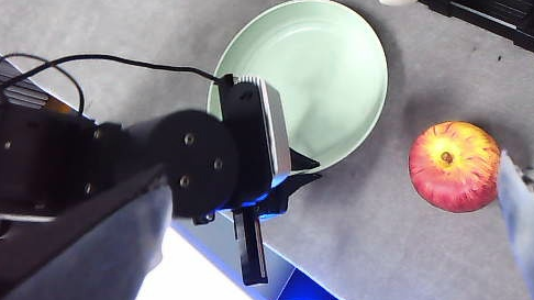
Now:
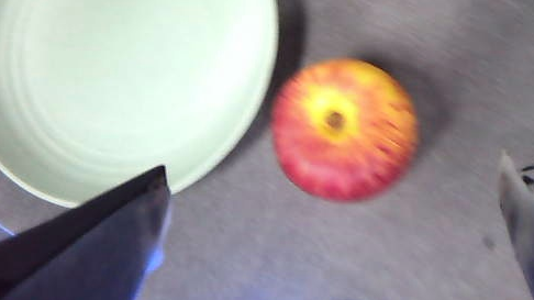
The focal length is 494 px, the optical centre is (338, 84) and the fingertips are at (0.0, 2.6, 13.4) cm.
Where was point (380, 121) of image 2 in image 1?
[475, 157]
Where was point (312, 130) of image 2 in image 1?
[433, 163]
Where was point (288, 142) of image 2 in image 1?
[418, 170]
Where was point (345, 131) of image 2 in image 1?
[453, 164]
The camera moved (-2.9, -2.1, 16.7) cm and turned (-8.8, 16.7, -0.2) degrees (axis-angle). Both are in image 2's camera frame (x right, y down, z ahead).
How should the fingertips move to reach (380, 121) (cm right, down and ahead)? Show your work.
Match in image 1: (475, 157)
Lens distortion: small
Corrected for the turn = (475, 157) rotated by (8.8, -16.7, 0.2) degrees = (327, 79)
Shift in x = 327 - 380 = -53 px
Pixels from centre = 327 - 338 = -11 px
Depth = (focal length * move right - pixels from centre * move ahead) / shift = (494 * (-2.9) - (-11) * 16.7) / (-53) = (-1432.6 - (-183.7)) / (-53) = -1248.9 / (-53) = 23.6 cm
Right of the camera = (x - centre x) * depth / focal length = (380 - 338) * 23.6 / 494 = 2.0 cm
Down from the camera = (y - centre y) * depth / focal length = (121 - 84) * 23.6 / 494 = 1.8 cm
From the fingertips = (right, down, depth) - fingertips = (2.0, 1.8, 23.6) - (0.0, 2.6, 13.4) = (2.0, -0.8, 10.2) cm
Would closing now pinch that exact spot? no
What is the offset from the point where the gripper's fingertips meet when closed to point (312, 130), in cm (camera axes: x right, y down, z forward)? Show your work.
Match in image 1: (433, 163)
Lens distortion: small
Corrected for the turn = (433, 163) rotated by (8.8, -16.7, 0.2) degrees = (287, 85)
Shift in y = 85 - 130 = -45 px
Pixels from centre = 85 - 84 = 1 px
Depth = (focal length * move down - pixels from centre * move ahead) / shift = (494 * (-2.1) - 1 * 16.7) / (-45) = (-1037.4 - 16.7) / (-45) = -1054.1 / (-45) = 23.4 cm
Right of the camera = (x - centre x) * depth / focal length = (312 - 338) * 23.4 / 494 = -1.2 cm
Down from the camera = (y - centre y) * depth / focal length = (130 - 84) * 23.4 / 494 = 2.2 cm
From the fingertips = (right, down, depth) - fingertips = (-1.2, 2.2, 23.4) - (0.0, 2.6, 13.4) = (-1.2, -0.4, 10.0) cm
Would closing now pinch that exact spot? no
